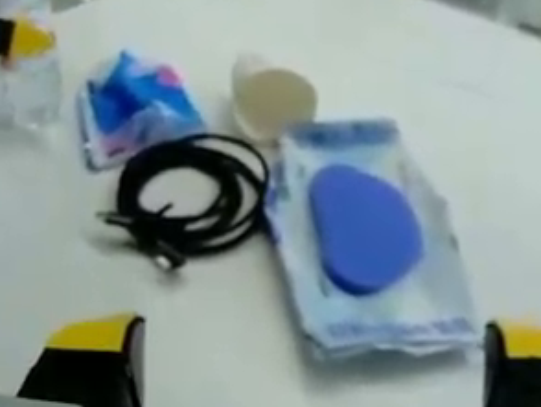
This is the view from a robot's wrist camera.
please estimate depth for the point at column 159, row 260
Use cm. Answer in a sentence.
The camera is 22.4 cm from the point at column 159, row 260.
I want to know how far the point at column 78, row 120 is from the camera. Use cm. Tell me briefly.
Maybe 33.9 cm.
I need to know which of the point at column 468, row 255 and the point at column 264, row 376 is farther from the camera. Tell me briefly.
The point at column 468, row 255, by depth.
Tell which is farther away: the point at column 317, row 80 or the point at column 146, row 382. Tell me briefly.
The point at column 317, row 80.
